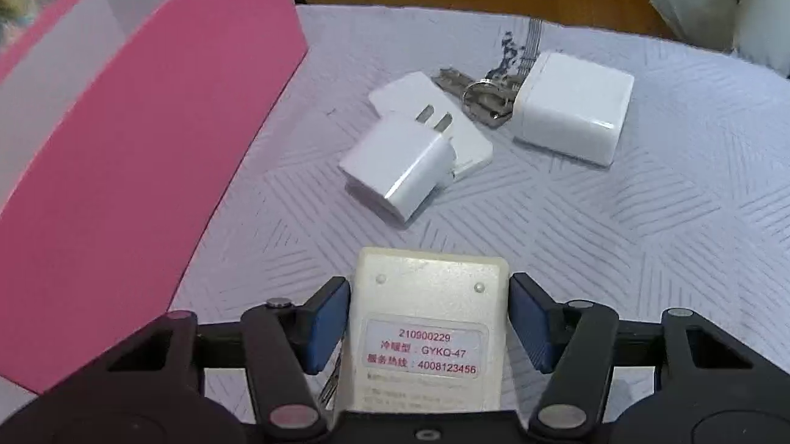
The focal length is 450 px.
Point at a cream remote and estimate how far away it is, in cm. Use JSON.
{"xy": [428, 310], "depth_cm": 12.2}
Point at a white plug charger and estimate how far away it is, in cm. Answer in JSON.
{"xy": [398, 169], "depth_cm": 20.2}
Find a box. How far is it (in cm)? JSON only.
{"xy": [129, 151], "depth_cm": 17.2}
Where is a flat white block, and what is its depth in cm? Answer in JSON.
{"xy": [410, 93], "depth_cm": 26.7}
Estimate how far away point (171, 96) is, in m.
0.195
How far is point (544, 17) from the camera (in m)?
1.564
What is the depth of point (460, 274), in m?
0.126
